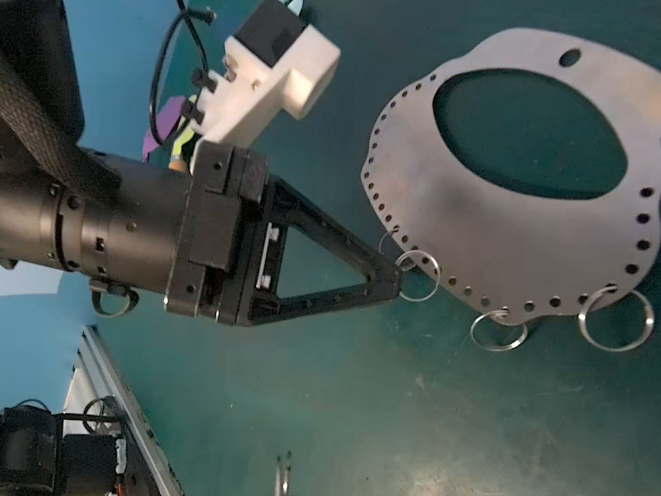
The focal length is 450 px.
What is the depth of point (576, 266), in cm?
18.5
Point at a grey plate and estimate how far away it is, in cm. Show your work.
Pixel: (527, 252)
Endpoints: (498, 307), (532, 29)
Size in pixels = sqrt((532 - 498)^2 + (307 - 29)^2) = 280 px
True size: about 13.2 cm
Distance from the camera = focal length * true size / size in pixels = 450 * 13.2 / 280 = 21.2 cm
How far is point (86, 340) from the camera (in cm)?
75.1
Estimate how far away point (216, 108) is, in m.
0.21
